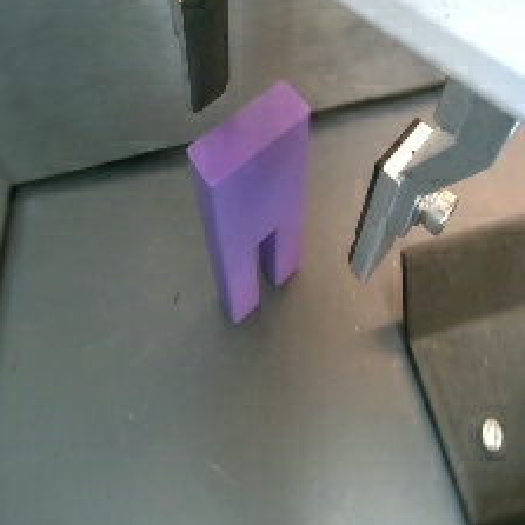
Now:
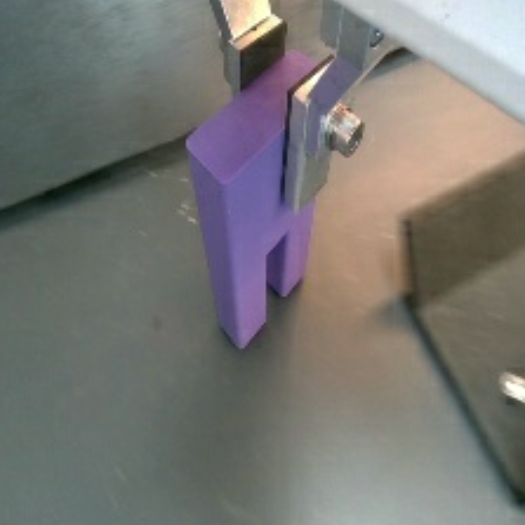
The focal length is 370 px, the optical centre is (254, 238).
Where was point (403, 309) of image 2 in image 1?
[397, 335]
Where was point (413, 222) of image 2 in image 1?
[409, 257]
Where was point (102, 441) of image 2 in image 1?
[121, 384]
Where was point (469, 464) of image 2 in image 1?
[432, 488]
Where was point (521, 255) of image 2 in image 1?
[522, 310]
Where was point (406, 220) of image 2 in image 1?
[403, 253]
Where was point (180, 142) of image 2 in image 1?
hidden
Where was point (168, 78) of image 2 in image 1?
hidden
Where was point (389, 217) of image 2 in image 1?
[399, 246]
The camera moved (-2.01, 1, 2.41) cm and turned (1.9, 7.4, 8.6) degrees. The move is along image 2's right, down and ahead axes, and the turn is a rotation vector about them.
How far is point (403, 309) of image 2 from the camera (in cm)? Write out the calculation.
In image 1: (397, 335)
Lens distortion: small, but non-square pixels can throw off triangulation
Depth by eye ~ 20.4 cm
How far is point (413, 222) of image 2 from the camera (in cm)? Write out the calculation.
In image 1: (409, 257)
Lens distortion: small
With the camera's turn undone = (409, 257) rotated by (-1.9, -7.4, -8.6) degrees = (358, 249)
Parallax in x = 358 - 413 = -55 px
Pixels from centre = 358 - 254 = 104 px
Depth = (focal length * move right - pixels from centre * move ahead) / parallax = (370 * (-2.01) - 104 * 2.41) / (-55) = (-743.7 - 250.64) / (-55) = -994.34 / (-55) = 18.1 cm
